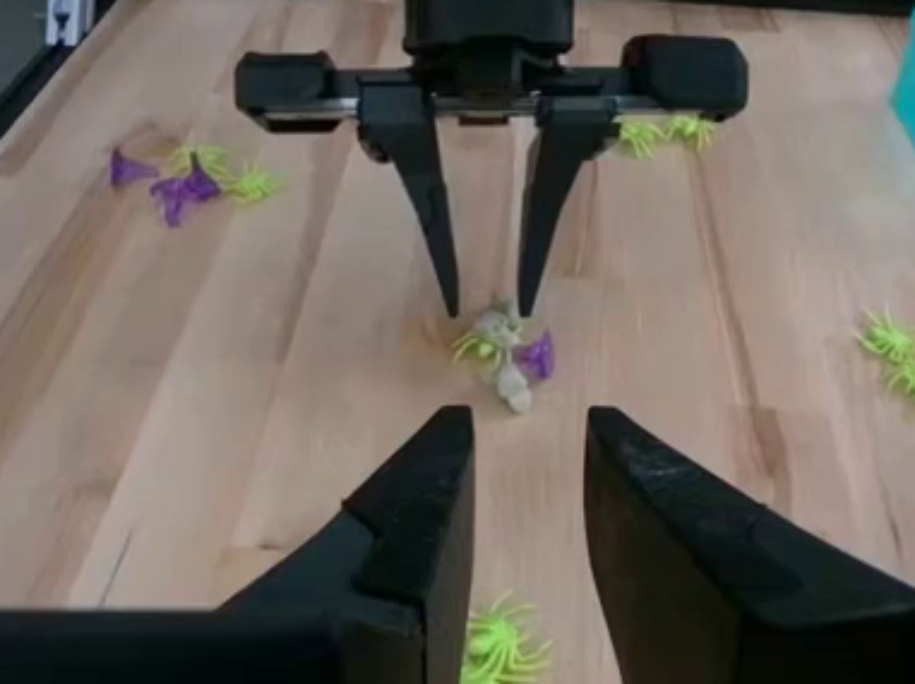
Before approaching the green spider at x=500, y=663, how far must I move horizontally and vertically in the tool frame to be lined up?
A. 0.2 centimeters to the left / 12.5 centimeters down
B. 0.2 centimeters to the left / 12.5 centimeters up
A
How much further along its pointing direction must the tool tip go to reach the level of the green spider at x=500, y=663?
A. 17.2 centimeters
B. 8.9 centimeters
B
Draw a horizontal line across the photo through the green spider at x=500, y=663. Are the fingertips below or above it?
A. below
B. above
B
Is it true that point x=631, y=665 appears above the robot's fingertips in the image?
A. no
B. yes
A
